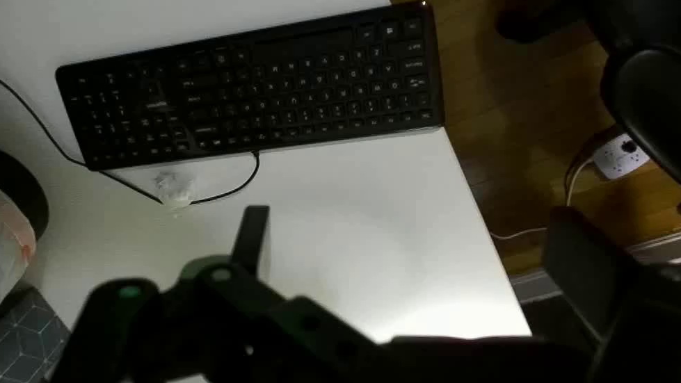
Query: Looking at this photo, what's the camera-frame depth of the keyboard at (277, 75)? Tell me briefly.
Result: 56.2 cm.
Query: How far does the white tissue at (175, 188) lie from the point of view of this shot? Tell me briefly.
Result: Approximately 63.8 cm.
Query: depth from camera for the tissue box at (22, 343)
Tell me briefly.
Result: 72.8 cm, roughly.
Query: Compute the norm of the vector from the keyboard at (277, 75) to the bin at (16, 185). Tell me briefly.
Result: Roughly 38.8 cm in a straight line.
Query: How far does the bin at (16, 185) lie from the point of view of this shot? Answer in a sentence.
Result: I'd say 65.0 cm.
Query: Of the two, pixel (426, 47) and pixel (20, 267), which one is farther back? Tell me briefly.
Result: Looks like pixel (20, 267).
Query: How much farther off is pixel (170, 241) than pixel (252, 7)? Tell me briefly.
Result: Around 17.0 cm deeper.
